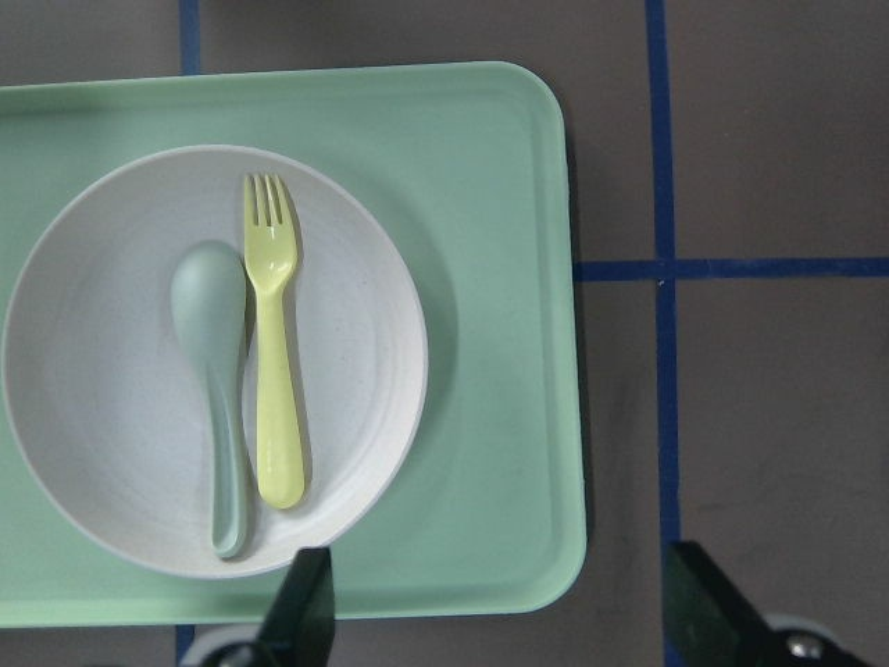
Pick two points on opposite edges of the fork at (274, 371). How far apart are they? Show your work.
Real size ~ 15.9 cm
Edges: (269, 175), (279, 507)
Apparent size = sqrt((279 - 269)**2 + (507 - 175)**2) = 332 px
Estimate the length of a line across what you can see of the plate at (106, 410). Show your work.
Real size ~ 20.0 cm
Edges: (215, 146), (215, 577)
Apparent size = 577 - 146 = 431 px
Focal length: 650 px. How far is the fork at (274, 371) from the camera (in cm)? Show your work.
Distance from the camera = focal length * real size / apparent size = 650 * 15.9 / 332 = 31.1 cm
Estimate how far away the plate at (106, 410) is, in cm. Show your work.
Distance from the camera = focal length * real size / apparent size = 650 * 20.0 / 431 = 30.2 cm
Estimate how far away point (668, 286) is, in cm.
32.3
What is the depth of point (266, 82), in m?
0.323
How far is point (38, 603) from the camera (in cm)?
32.1
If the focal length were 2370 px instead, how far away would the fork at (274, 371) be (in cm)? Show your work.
Distance from the camera = focal length * real size / apparent size = 2370 * 15.9 / 332 = 113.5 cm
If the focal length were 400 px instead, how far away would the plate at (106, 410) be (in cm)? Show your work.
Distance from the camera = focal length * real size / apparent size = 400 * 20.0 / 431 = 18.6 cm
